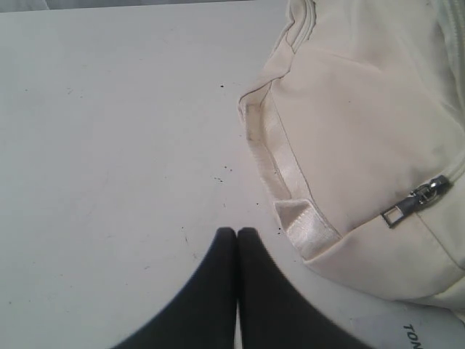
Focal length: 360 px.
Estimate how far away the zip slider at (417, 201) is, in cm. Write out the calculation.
Physical size ≈ 1.1 cm
Edges: (411, 191), (422, 208)
Size in the image = sqrt((422 - 411)^2 + (208 - 191)^2) = 20 px
Depth = focal length * physical size / size in the image = 360 * 1.1 / 20 = 19.8 cm
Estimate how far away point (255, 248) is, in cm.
10.0
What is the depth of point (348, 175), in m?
0.245
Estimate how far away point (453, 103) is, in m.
0.191
